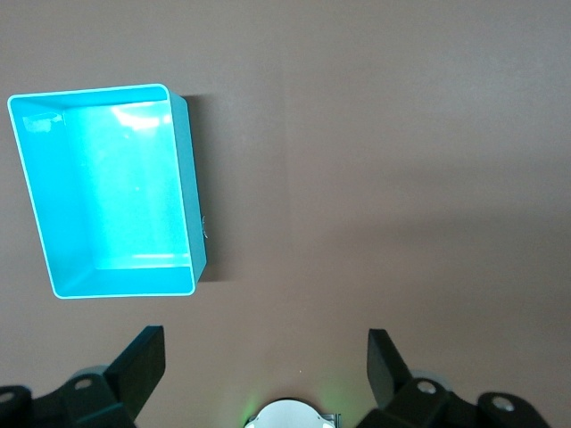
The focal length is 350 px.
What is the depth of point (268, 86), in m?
0.56
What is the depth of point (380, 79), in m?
0.55
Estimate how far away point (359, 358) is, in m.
0.68
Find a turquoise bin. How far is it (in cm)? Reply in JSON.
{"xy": [105, 153], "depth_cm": 60.7}
